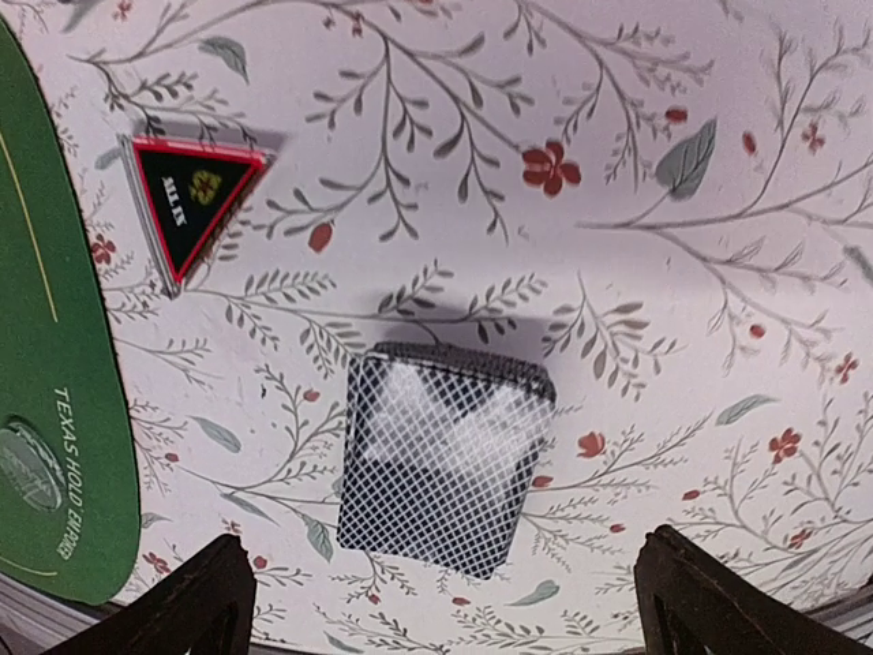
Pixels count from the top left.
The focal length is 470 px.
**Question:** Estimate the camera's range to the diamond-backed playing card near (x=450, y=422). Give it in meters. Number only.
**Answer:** 0.144

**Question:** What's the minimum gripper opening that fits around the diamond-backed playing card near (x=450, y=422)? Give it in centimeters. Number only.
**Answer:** 6.2

